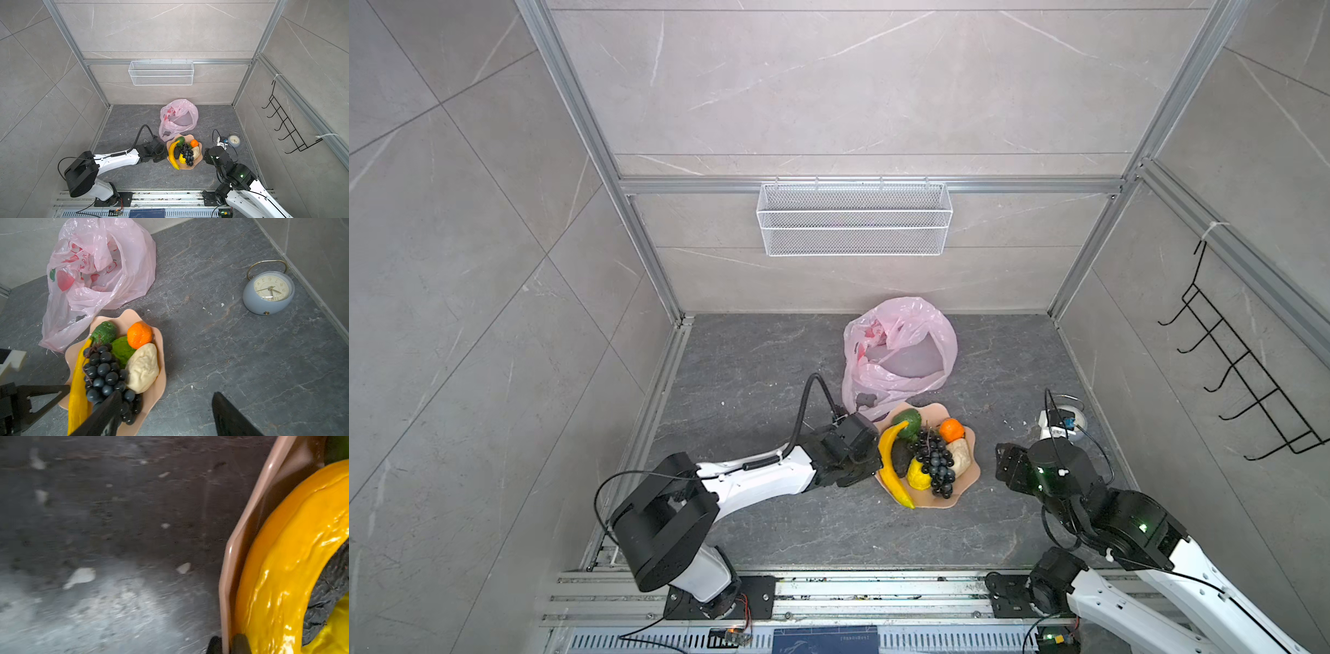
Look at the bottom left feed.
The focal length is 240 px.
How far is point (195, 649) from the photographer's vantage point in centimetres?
17.0

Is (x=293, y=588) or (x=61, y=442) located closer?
(x=293, y=588)

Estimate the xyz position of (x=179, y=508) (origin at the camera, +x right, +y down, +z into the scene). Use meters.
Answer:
(0.004, -0.019, 0.139)

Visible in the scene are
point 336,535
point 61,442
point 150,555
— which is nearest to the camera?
point 336,535

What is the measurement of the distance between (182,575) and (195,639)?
45 millimetres

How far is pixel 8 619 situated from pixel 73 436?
7.9 centimetres

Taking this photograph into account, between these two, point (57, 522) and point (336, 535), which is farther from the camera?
point (57, 522)

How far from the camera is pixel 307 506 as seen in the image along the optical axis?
82 millimetres

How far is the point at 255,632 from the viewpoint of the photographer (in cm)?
9.1

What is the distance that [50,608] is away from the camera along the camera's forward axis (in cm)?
13.2

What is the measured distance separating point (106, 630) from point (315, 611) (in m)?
0.107

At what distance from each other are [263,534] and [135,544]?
0.235 feet

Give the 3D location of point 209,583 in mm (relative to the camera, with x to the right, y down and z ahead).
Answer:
(24, 23, 161)

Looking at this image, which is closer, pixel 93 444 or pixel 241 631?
pixel 241 631

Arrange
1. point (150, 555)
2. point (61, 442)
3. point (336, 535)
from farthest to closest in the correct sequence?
point (150, 555), point (61, 442), point (336, 535)

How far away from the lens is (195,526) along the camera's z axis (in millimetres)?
146

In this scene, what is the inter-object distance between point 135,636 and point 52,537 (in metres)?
0.067

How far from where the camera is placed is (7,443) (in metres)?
0.109

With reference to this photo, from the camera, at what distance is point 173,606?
155 millimetres

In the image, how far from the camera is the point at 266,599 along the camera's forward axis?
8.8 cm

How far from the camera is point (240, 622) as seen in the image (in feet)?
0.306

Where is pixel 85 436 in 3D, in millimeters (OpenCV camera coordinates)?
(-38, -46, 116)

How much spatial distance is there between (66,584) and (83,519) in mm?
30
